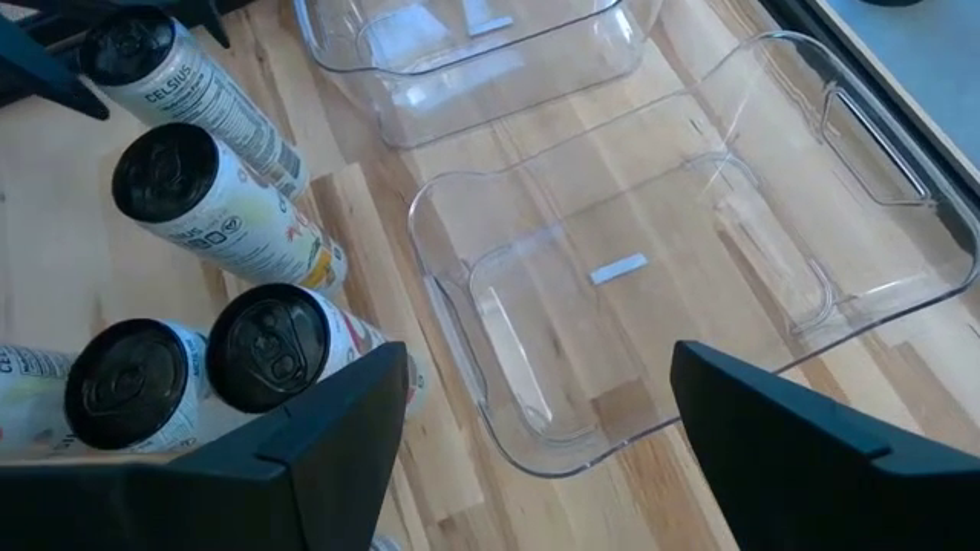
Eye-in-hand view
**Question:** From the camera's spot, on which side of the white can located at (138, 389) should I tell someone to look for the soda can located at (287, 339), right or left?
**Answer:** right

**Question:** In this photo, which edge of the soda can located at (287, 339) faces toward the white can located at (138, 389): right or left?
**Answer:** left

